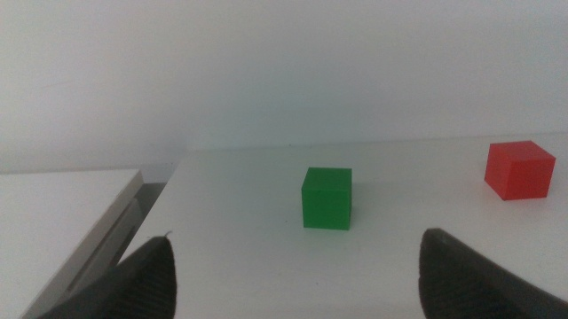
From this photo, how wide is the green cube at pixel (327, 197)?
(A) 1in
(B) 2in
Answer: B
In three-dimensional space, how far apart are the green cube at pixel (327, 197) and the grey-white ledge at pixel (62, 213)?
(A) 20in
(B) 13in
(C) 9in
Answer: B
